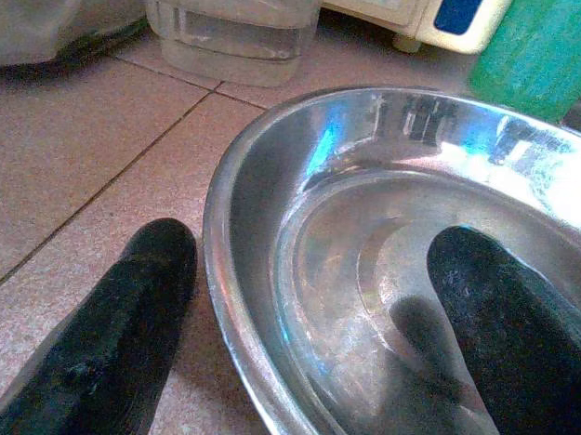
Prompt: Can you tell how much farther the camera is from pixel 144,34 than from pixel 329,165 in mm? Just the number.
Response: 57

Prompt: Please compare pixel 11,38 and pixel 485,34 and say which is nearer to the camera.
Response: pixel 11,38

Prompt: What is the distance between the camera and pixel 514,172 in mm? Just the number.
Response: 161

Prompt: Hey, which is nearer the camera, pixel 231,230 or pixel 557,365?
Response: pixel 557,365

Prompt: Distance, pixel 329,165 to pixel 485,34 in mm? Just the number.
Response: 137

